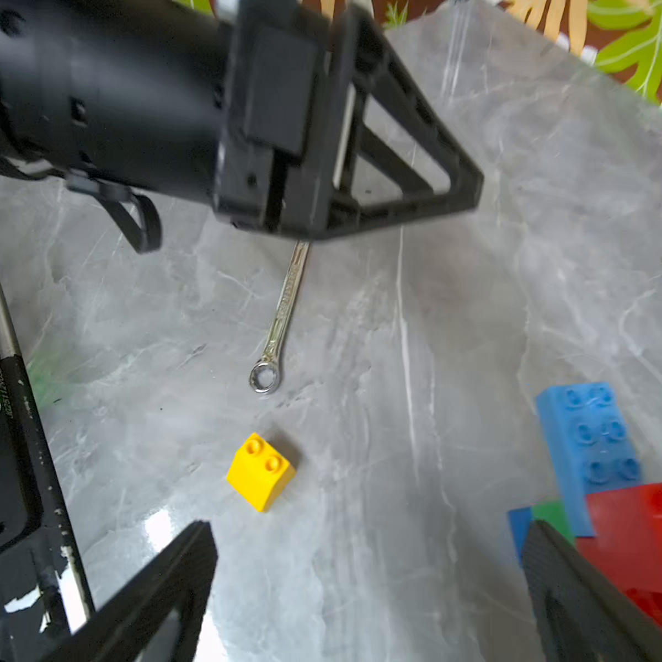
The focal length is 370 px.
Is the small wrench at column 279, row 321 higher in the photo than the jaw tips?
Yes.
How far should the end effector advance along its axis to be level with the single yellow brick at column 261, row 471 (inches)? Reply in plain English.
The approach-axis offset between the TCP and the single yellow brick at column 261, row 471 is 4.2 in.
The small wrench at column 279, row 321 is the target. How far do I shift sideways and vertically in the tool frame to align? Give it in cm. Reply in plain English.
The sideways and vertical offset from the gripper's axis to the small wrench at column 279, row 321 is 7.5 cm to the left and 4.2 cm down.
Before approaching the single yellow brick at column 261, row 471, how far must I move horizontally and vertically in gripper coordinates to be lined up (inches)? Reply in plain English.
Aligning the claw with the single yellow brick at column 261, row 471 in the gripper frame takes 2.7 in to the left and 3.5 in down.
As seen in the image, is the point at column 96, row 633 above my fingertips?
No.
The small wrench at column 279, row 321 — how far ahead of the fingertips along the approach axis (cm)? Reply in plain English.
The forward offset of the small wrench at column 279, row 321 from the gripper's fingertips along the gripper's axis is 21.2 cm.
